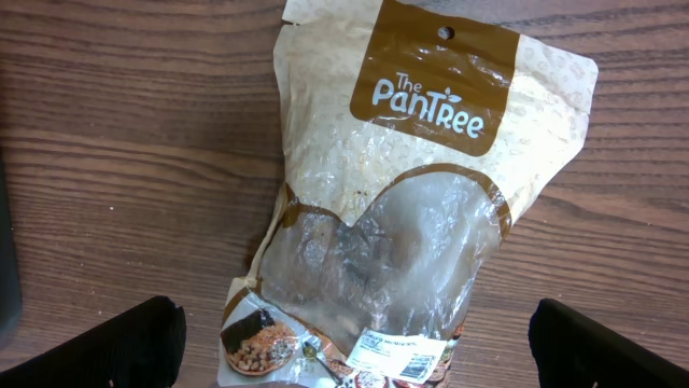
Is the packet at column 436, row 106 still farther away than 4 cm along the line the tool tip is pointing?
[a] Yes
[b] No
[a]
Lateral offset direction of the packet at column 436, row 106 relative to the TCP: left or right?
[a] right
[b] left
[a]
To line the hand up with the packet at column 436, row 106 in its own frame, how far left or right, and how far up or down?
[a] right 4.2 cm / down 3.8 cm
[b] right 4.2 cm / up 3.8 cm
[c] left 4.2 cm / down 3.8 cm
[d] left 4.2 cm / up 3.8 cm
[b]
